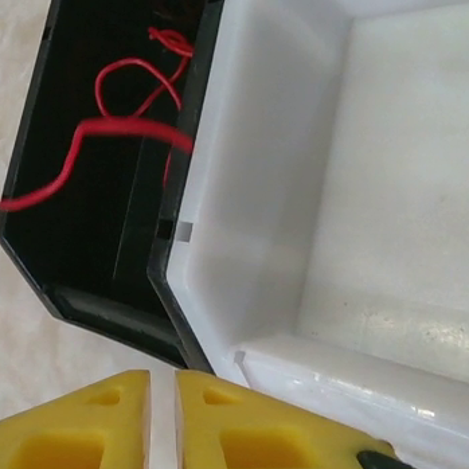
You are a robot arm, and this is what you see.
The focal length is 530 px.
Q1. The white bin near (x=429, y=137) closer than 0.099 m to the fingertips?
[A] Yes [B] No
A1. B

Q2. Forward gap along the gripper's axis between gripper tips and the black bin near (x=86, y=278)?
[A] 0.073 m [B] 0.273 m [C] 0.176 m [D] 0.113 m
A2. C

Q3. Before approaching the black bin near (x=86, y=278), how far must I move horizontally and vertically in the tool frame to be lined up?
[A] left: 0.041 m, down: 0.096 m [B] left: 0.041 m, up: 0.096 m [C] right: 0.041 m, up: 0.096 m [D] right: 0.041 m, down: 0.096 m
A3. A

